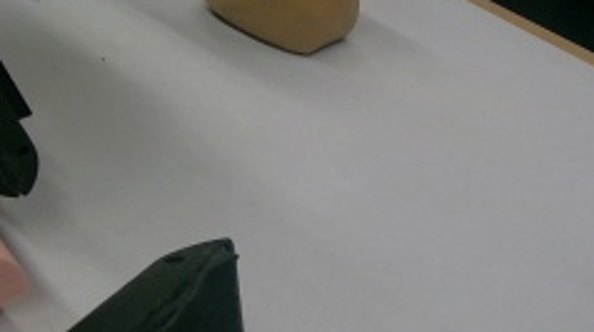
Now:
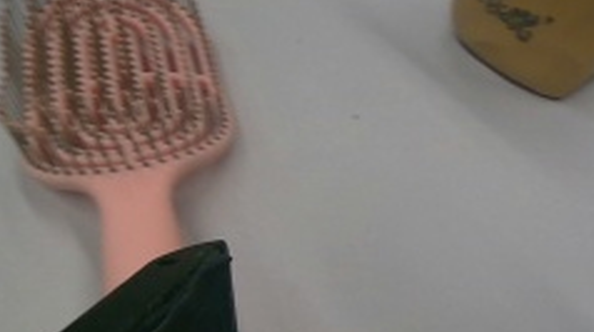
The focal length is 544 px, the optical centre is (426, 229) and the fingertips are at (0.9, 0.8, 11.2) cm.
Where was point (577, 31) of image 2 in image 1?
out of view
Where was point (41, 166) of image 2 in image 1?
out of view
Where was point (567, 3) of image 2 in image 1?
out of view
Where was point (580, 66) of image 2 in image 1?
[318, 20]
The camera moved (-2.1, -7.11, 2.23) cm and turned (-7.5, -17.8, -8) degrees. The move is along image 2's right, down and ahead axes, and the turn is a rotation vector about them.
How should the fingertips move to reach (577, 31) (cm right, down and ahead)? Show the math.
In image 1: out of view, so can't triangulate
Depth ≈ 22.9 cm
Right of the camera = (x − centre x) × depth ÷ focal length = (577 − 426) × 22.9 ÷ 544 = 6.4 cm
Down from the camera = (y − centre y) × depth ÷ focal length = (31 − 229) × 22.9 ÷ 544 = -8.3 cm
Offset = (right, down, depth) − fingertips = (6.4, -8.3, 22.9) − (0.9, 0.8, 11.2) = (5.5, -9.1, 11.7) cm
Between the fingers? no
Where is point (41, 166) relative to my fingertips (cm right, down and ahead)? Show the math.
In image 1: out of view, so can't triangulate
Depth ≈ 17.8 cm
Right of the camera ≈ -12.8 cm
Down from the camera ≈ -2.1 cm
Offset = (right, down, depth) − fingertips = (-12.8, -2.1, 17.8) − (0.9, 0.8, 11.2) = (-13.7, -2.9, 6.6) cm
Between the fingers? no
